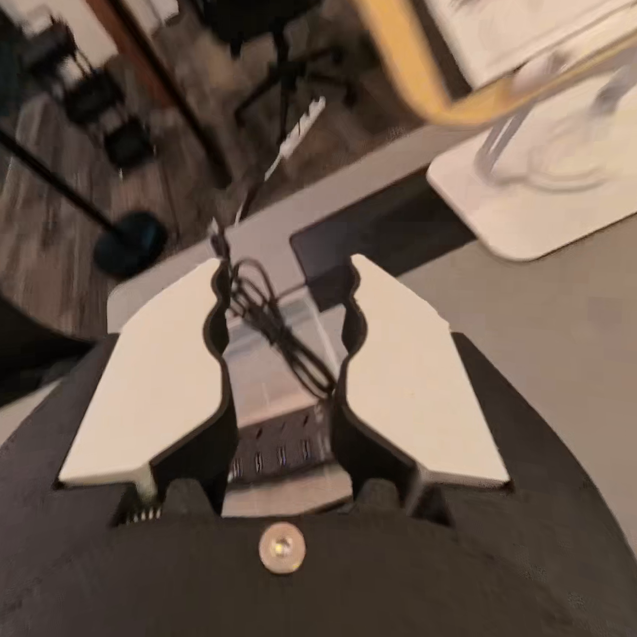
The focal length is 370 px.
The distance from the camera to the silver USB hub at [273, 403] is 1.2 feet.
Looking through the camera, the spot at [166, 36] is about 9.2 feet away.
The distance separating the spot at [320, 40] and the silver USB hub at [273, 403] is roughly 8.1 feet.
